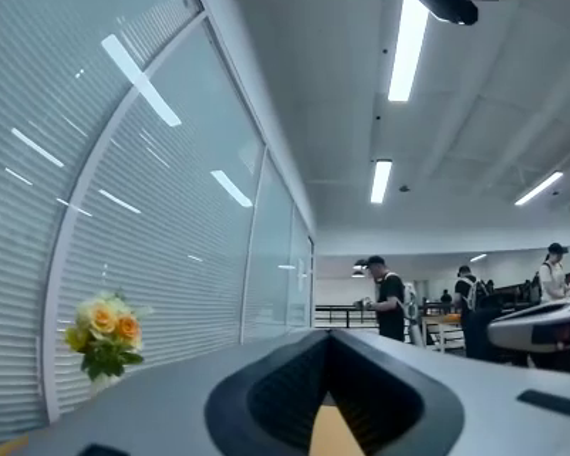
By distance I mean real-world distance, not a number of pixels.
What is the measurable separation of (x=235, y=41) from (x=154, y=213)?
121.9 cm

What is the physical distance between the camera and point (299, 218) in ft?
9.54

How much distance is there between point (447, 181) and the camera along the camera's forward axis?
3491 millimetres

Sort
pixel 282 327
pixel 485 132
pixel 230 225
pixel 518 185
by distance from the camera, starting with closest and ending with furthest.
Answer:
pixel 230 225 < pixel 282 327 < pixel 485 132 < pixel 518 185

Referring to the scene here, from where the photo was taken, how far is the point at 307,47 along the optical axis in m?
1.83

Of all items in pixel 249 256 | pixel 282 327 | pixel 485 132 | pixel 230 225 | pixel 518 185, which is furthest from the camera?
pixel 518 185

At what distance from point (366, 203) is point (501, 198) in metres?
3.30

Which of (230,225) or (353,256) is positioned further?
(353,256)

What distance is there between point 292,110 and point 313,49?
76.0 centimetres

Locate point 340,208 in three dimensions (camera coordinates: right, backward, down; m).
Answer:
(1.140, -4.314, -0.418)

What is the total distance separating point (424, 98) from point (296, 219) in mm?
2342

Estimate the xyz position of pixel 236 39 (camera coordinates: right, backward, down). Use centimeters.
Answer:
(-36.4, -114.6, -122.3)

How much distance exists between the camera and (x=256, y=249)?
1.54 m

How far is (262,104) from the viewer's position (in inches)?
63.45

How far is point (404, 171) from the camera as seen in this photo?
3.47 m

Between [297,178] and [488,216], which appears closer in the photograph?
[297,178]

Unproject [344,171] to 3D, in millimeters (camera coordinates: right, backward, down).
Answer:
(1024, -3569, -1006)

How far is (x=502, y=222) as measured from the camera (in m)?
3.24

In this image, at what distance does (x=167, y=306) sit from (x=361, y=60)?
8.803 ft

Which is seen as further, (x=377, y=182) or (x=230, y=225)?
(x=377, y=182)

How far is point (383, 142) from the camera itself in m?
2.97

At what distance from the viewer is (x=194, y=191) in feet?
3.04

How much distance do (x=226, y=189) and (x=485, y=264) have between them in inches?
234.52
